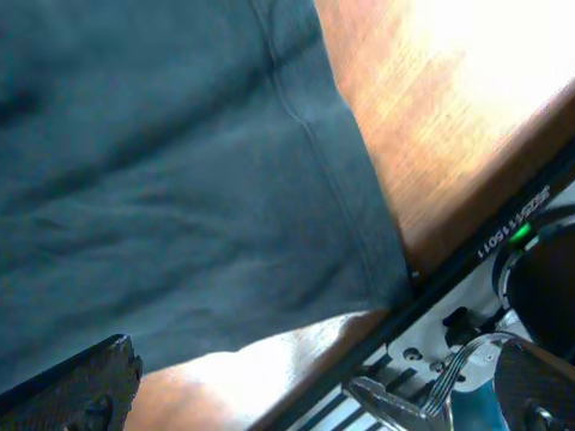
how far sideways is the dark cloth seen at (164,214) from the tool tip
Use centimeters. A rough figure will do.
Roughly 8 centimeters left.

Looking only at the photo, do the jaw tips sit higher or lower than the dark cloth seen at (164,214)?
The jaw tips are lower in the photo.

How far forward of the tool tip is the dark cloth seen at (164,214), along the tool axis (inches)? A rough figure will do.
Still 5 inches.

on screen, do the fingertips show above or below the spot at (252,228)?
The fingertips appear below the spot at (252,228) in the camera image.

